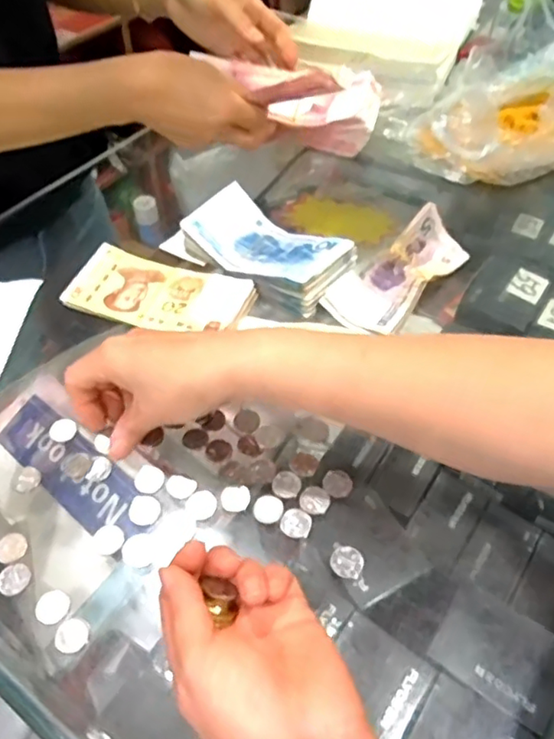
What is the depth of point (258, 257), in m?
0.489
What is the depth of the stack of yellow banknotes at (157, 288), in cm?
48.7
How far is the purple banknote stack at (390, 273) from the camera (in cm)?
48.5
